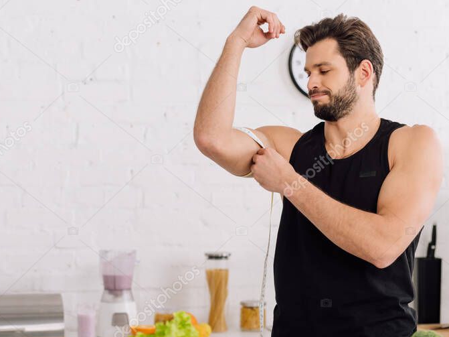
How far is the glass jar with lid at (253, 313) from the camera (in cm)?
313.9
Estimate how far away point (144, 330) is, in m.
2.615
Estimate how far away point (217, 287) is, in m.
3.102
